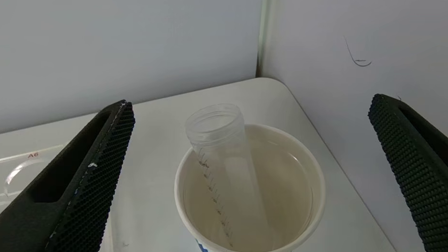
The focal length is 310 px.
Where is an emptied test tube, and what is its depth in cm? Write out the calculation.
Position in the image: (225, 168)
Opposite edges: (207, 186), (255, 174)
Size in pixels = √((255 − 207)² + (186 − 174)²) = 49 px
Real size ≈ 2.7 cm
Depth = focal length × real size / size in pixels = 310 × 2.7 / 49 = 17.1 cm
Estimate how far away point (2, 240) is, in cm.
6.7
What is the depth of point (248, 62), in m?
0.362
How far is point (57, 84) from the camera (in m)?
0.300
